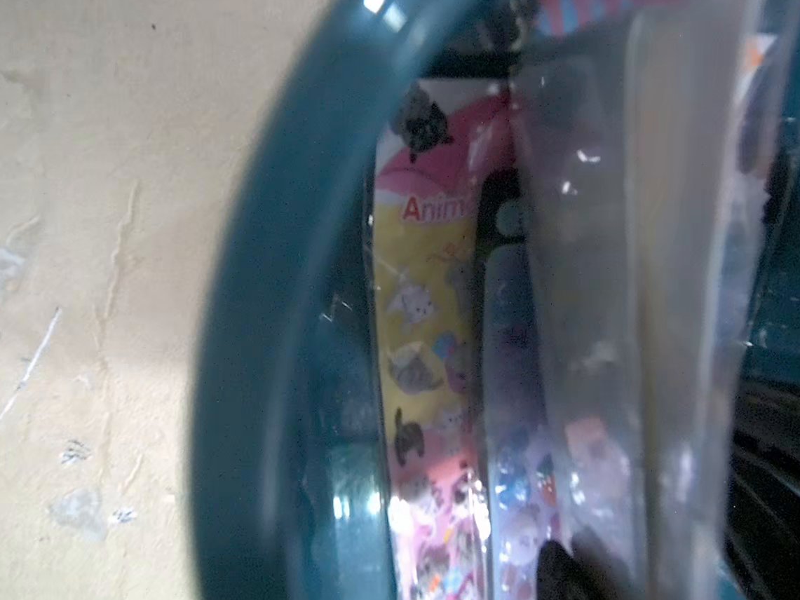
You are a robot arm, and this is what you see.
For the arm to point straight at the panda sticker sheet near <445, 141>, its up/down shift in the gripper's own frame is 6.7 cm up.
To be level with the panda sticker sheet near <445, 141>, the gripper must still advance 5.8 cm.
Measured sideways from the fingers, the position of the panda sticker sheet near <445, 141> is 0.6 cm right.
